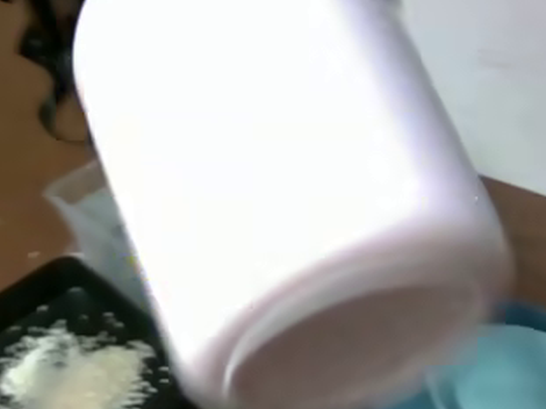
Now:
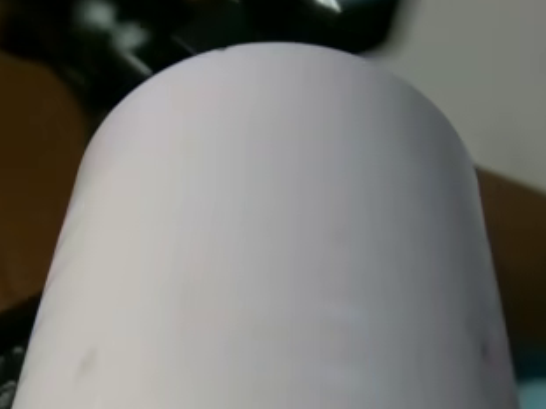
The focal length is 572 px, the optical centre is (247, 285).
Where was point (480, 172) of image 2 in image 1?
hidden
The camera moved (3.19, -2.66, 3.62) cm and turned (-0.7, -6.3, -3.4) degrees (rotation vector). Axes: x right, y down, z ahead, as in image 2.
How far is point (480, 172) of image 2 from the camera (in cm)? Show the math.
Match in image 1: hidden, so can't triangulate
Estimated depth ≈ 69.3 cm
